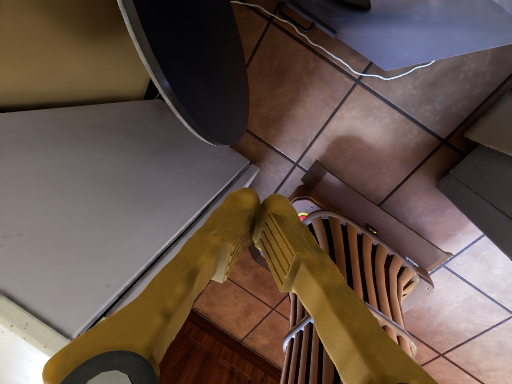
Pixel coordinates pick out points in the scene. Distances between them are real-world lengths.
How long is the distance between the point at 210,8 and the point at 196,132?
10.41 inches

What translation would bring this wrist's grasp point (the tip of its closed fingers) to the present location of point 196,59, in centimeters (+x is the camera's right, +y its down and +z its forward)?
(-9.4, -22.1, 27.3)

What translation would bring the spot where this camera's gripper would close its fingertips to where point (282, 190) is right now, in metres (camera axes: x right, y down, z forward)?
(0.105, -0.017, 0.888)

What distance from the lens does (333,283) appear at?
89 millimetres

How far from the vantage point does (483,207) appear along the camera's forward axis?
0.625 metres

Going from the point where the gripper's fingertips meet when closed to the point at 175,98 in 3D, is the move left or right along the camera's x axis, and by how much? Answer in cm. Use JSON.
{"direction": "left", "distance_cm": 10.8}

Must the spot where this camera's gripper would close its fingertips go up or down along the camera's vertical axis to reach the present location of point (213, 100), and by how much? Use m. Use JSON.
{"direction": "up", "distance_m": 0.171}

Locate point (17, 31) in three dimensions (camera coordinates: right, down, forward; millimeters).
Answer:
(-443, -298, 479)

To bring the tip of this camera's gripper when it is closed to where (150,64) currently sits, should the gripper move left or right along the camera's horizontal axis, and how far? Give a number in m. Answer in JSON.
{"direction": "left", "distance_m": 0.129}

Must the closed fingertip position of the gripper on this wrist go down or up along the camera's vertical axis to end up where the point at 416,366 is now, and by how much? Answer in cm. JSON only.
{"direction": "down", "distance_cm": 3.5}

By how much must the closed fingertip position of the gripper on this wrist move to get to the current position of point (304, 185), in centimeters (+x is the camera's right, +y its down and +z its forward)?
(17.0, -3.4, 76.9)

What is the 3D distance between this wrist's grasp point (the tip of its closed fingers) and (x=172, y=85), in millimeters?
274

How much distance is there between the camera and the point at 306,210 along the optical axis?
2.680 feet

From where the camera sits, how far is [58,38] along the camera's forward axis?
1.812 ft

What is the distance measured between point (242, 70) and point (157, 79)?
347 millimetres

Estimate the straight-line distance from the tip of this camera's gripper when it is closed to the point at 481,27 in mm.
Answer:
295

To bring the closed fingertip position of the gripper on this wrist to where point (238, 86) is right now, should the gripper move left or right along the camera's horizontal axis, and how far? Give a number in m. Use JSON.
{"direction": "left", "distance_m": 0.040}

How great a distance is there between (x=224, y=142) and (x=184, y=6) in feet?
0.701

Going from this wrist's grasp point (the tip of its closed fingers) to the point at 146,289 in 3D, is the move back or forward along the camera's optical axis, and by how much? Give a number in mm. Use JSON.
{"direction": "back", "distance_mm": 66}

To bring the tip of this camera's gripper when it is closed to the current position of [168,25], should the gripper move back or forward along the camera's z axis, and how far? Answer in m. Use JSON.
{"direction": "forward", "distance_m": 0.209}
